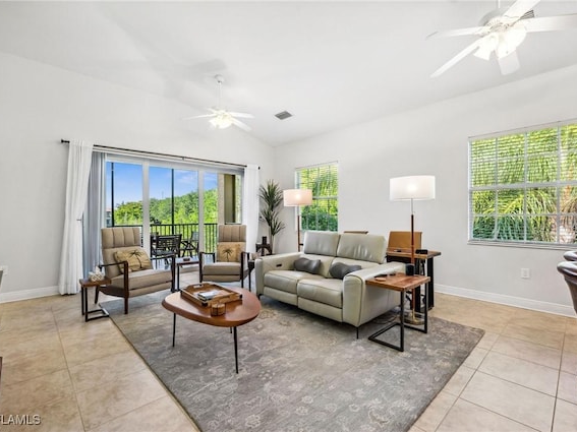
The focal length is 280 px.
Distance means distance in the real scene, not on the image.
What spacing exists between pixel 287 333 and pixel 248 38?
10.9ft

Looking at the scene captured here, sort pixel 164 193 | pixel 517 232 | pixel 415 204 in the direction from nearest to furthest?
1. pixel 517 232
2. pixel 415 204
3. pixel 164 193

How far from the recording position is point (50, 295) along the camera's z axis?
4155 millimetres

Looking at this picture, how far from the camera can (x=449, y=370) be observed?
213 centimetres

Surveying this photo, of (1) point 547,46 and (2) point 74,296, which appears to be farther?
(2) point 74,296

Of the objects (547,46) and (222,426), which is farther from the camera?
(547,46)

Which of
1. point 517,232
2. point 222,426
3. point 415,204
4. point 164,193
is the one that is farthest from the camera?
point 164,193

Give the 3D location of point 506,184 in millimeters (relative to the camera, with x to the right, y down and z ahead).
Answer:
(2861, -414, 3633)

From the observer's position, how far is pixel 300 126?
555 cm

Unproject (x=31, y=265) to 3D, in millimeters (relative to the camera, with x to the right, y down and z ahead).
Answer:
(-3595, 697, 4053)

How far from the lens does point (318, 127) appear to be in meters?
5.49

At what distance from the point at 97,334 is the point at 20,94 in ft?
11.4

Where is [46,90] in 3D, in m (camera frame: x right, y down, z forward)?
(-3.42, -1.77, 4.09)

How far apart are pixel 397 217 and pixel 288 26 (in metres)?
3.10

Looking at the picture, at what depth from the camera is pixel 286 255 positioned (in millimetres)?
3992

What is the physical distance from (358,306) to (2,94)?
17.0 feet

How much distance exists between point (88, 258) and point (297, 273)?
11.1 ft

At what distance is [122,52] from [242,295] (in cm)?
363

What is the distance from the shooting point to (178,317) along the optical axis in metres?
3.32

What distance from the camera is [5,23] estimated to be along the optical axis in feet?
11.0

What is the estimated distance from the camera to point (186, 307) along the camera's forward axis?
239 cm

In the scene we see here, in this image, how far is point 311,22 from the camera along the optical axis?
2.98 m
